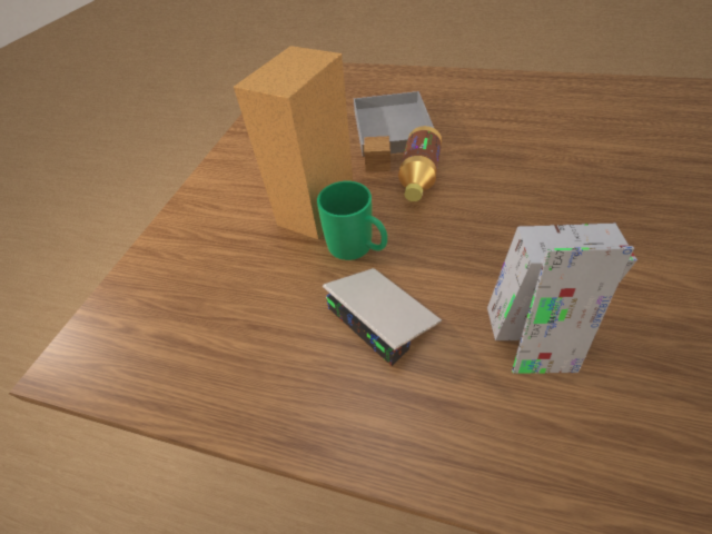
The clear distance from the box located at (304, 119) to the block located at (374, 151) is 6.6 centimetres.
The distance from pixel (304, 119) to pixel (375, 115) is 43.9 centimetres.
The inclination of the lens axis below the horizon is 51°.
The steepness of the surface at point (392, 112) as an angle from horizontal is 0°.
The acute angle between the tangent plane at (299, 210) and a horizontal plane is 90°.
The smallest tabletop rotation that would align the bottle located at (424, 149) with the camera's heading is 18°.
